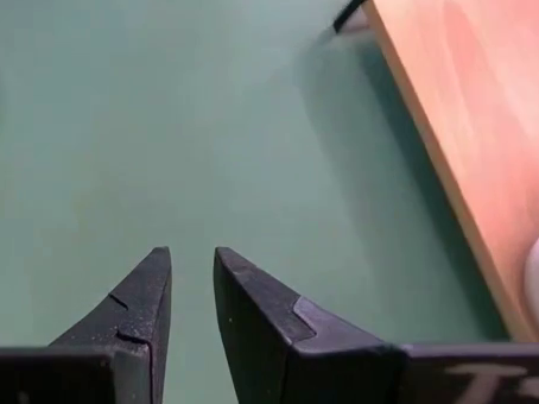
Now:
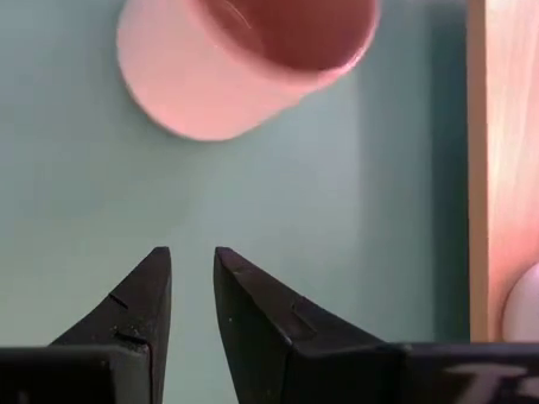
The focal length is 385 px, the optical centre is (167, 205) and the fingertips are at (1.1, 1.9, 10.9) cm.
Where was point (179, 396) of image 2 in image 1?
out of view
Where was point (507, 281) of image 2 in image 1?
[514, 267]
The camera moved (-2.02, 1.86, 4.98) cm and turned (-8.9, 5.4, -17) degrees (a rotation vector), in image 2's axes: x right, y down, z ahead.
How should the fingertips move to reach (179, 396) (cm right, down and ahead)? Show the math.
Match in image 1: out of view, so can't triangulate
Depth by eye ≈ 24.2 cm
Right of the camera = (x - centre x) × depth / focal length = (179 - 167) × 24.2 / 385 = 0.8 cm
Down from the camera = (y - centre y) × depth / focal length = (396 - 205) × 24.2 / 385 = 12.0 cm
Offset = (right, down, depth) - fingertips = (0.8, 12.0, 24.2) - (1.1, 1.9, 10.9) = (-0.3, 10.1, 13.3) cm
Between the fingers? no
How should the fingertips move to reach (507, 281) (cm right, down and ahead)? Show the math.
Match in image 1: (514, 267)
Lens distortion: small
Corrected for the turn = (514, 267) rotated by (8.9, -5.4, 17) degrees = (424, 289)
Shift in x = 424 - 507 = -83 px
Pixels from centre = 424 - 167 = 257 px
Depth = (focal length × move right - pixels from centre × move ahead) / shift = (385 × (-2.02) - 257 × 4.98) / (-83) = (-777.7 - 1279.86) / (-83) = -2057.56 / (-83) = 24.8 cm
Right of the camera ≈ 22.3 cm
Down from the camera ≈ 4.9 cm
Offset = (right, down, depth) - fingertips = (22.3, 4.9, 24.8) - (1.1, 1.9, 10.9) = (21.2, 3.0, 13.9) cm
Between the fingers? no
